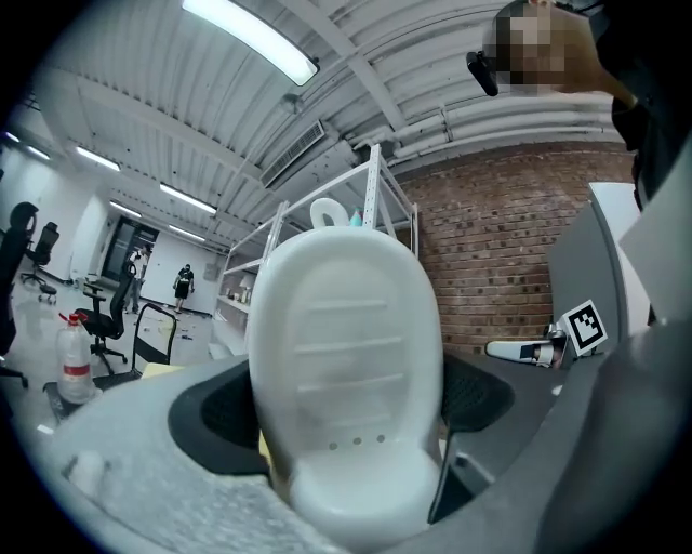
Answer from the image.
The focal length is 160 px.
Comparing how far the surface at (336, 333) and the surface at (221, 145) are from the camera, the nearer is the surface at (336, 333).
Between the surface at (289, 348) and the surface at (479, 274), the distance is 113 centimetres.
As far as I can tell, the surface at (479, 274) is 83 centimetres from the camera.
